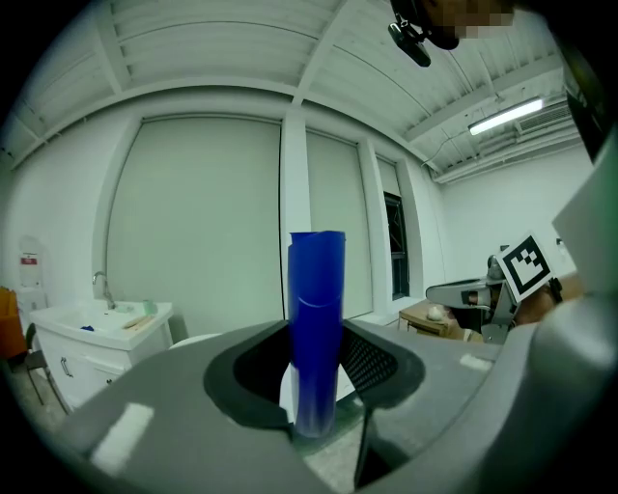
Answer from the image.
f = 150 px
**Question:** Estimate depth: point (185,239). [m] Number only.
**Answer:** 0.858

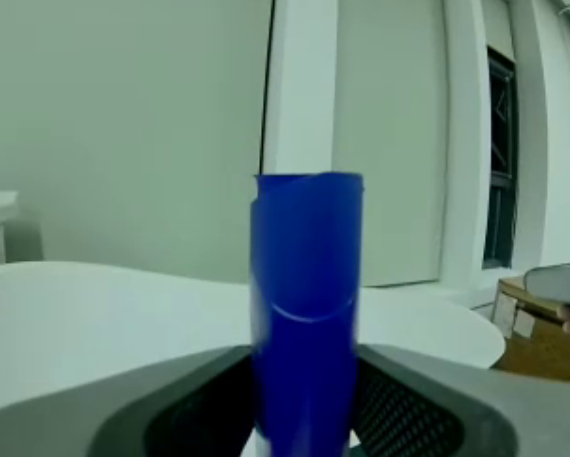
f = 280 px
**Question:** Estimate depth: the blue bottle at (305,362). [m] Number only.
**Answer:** 0.091

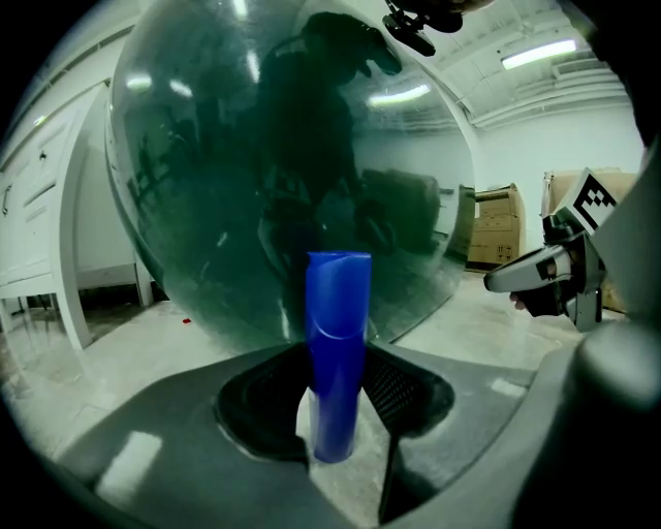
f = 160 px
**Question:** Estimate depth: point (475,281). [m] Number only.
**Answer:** 0.642

